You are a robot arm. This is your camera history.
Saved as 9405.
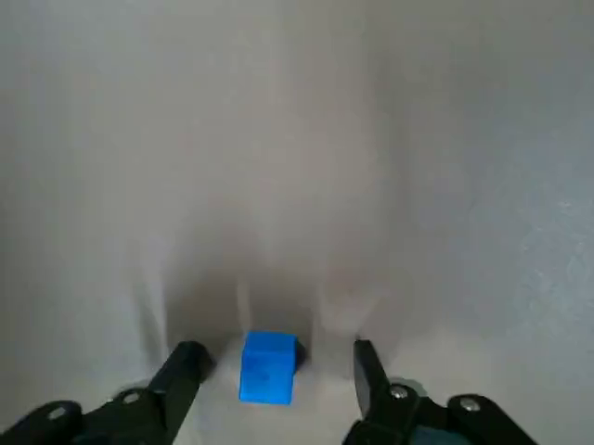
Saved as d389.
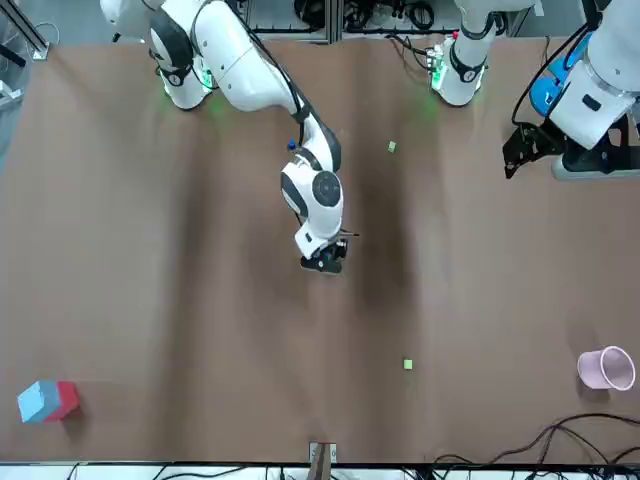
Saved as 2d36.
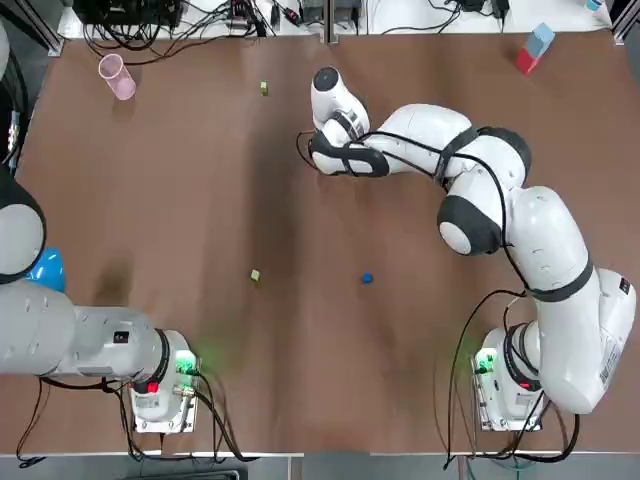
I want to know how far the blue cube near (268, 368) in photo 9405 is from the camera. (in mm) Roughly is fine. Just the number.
130

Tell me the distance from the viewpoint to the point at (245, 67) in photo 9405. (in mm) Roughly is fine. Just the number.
142

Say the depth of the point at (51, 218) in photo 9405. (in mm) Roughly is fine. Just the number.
143

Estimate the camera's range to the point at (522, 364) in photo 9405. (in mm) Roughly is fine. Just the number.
160

